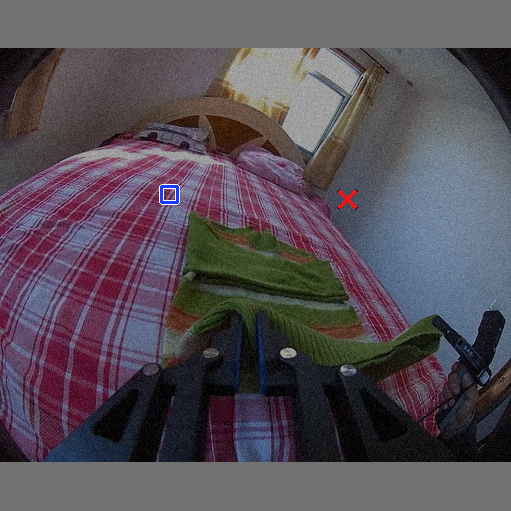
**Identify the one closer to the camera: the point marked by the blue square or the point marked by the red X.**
the point marked by the blue square

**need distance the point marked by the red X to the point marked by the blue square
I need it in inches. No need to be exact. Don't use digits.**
eighty-seven inches

